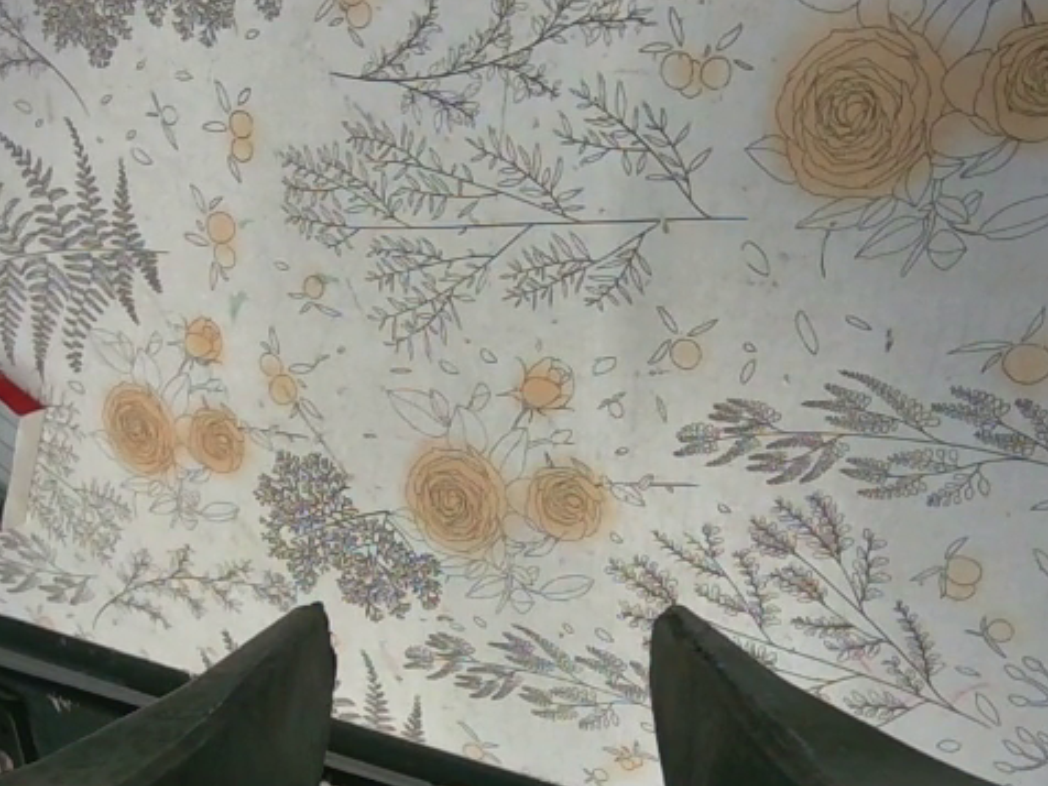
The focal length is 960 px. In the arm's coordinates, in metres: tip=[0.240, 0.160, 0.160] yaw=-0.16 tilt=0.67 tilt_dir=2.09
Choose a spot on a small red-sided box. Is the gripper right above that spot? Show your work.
Small red-sided box: at (1, 415)
Where the gripper would land: (731, 398)
Error right in the image ≈ -0.311 m
Error up in the image ≈ -0.038 m
Image right, in the arm's axes = (cos(yaw), sin(yaw)) = (cos(-0.16), sin(-0.16)) = (0.987, -0.159)
Image up, in the arm's axes = (-sin(yaw), cos(yaw)) = (0.159, 0.987)
Move = error right × image right + error up × image up = -0.311 × (0.987, -0.159) + (-0.038) × (0.159, 0.987) = (-0.313, 0.012) m
New position = tip + move = (0.240, 0.160) + (-0.313, 0.012) = (-0.073, 0.172) m
Length of the move = √((-0.313)² + 0.012²) = 0.313 m
Lined up (within 0.02 m)? 0.313 ≥ 0.02, so no
